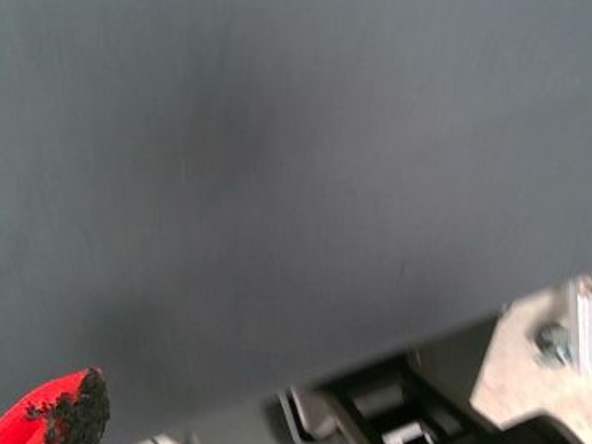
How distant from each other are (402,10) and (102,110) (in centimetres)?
7.6

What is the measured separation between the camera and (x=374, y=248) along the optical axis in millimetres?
176

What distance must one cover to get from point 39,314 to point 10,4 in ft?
0.23

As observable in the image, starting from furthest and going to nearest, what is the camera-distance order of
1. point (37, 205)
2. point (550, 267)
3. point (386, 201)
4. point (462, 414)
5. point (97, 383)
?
point (462, 414), point (550, 267), point (386, 201), point (37, 205), point (97, 383)

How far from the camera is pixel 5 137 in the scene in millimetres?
141

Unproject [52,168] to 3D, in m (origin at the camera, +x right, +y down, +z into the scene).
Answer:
(-0.055, -0.012, 0.146)

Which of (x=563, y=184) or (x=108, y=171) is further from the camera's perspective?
(x=563, y=184)

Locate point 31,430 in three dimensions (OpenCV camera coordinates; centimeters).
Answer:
(-3.3, 2.6, 7.9)

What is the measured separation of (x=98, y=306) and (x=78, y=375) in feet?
0.23

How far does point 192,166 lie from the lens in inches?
6.07

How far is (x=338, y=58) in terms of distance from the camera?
6.15 inches

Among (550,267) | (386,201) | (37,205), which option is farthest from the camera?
(550,267)

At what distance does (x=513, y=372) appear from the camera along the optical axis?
1401 mm

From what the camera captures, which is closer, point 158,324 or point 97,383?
point 97,383

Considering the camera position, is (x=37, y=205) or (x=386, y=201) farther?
(x=386, y=201)

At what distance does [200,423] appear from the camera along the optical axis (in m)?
0.18

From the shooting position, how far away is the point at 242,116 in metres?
0.15

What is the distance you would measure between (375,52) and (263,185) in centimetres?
4.4

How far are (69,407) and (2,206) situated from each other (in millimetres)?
76

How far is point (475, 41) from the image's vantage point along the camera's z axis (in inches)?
6.49

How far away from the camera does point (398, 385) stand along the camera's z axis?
752 mm

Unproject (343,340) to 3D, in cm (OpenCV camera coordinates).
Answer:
(1.4, 3.5, 18.2)

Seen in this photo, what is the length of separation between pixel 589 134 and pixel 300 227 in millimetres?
93
